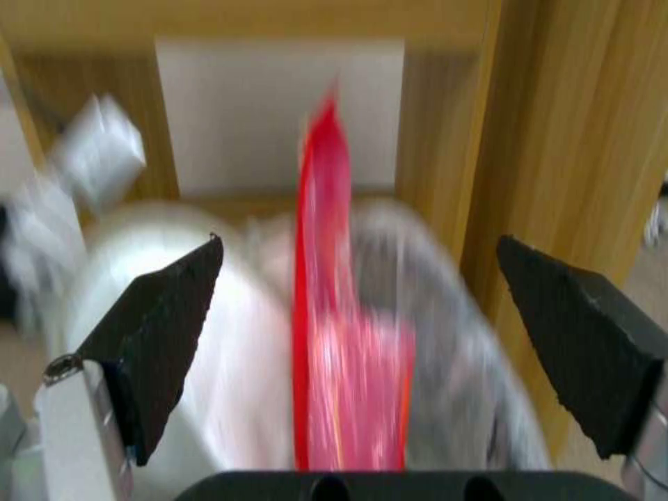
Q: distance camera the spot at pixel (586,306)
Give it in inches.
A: ~3.4 in
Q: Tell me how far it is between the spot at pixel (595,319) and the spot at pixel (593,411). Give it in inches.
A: ~0.7 in
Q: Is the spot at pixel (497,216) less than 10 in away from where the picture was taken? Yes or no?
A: no
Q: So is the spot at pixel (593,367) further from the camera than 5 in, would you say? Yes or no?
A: no
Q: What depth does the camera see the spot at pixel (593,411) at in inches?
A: ~3.3 in
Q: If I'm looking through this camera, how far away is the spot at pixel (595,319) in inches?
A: ~3.3 in
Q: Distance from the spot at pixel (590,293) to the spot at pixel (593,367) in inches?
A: ~0.6 in
